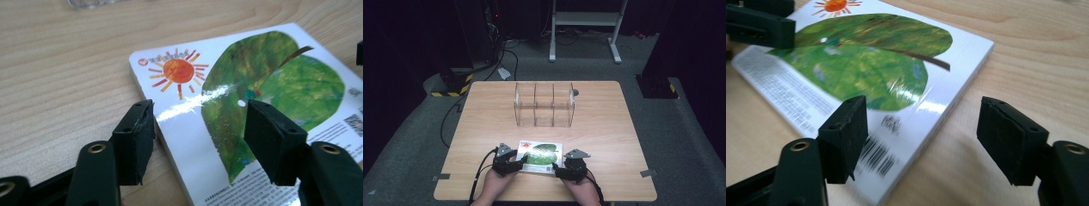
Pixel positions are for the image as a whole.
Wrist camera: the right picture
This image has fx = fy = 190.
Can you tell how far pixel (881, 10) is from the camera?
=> About 169 millimeters.
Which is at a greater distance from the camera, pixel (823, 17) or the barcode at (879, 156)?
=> Pixel (823, 17).
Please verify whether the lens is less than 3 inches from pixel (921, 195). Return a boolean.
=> false
